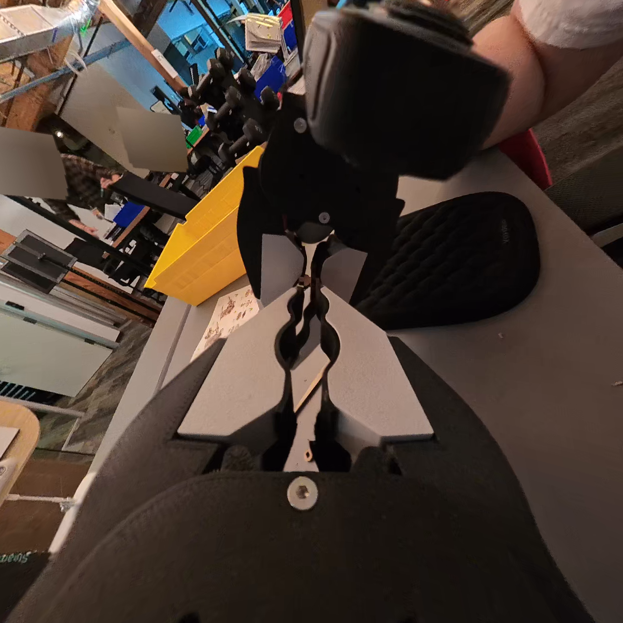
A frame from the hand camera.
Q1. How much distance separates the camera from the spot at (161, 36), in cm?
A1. 491.3 cm

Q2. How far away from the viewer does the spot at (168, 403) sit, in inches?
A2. 2.8 in

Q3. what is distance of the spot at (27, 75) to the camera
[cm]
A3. 456.8 cm

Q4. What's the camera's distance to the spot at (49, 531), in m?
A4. 1.836 m

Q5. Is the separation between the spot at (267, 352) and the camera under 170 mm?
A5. yes

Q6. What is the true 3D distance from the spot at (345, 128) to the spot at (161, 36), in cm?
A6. 760.6 cm

